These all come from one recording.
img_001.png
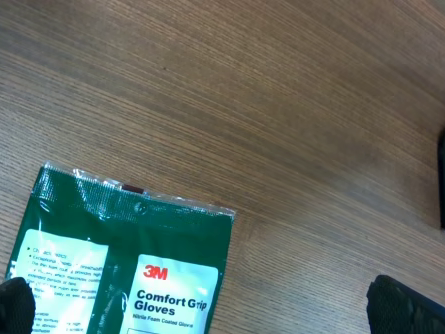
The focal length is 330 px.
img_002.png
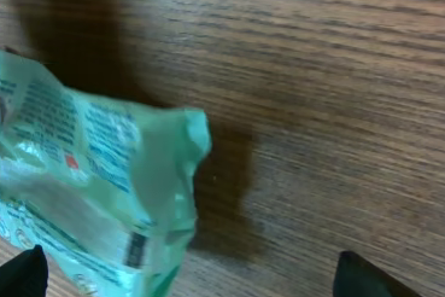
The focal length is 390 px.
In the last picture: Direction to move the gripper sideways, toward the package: left.
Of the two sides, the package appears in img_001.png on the left.
